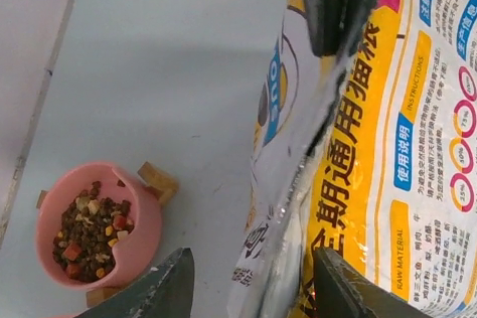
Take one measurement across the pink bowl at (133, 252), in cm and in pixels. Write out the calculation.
True size ≈ 12.9 cm
Opposite edges: (49, 276), (141, 184)
Size in the image = sqrt((141 - 49)^2 + (276 - 184)^2) = 130 px
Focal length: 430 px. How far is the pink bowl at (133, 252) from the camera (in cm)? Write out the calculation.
Distance = focal length * true size / size in the image = 430 * 12.9 / 130 = 42.7 cm
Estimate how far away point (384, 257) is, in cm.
17.0
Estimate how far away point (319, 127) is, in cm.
12.3
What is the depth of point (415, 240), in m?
0.18
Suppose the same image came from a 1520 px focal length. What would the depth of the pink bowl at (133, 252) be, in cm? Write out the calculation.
Distance = focal length * true size / size in the image = 1520 * 12.9 / 130 = 150.8 cm
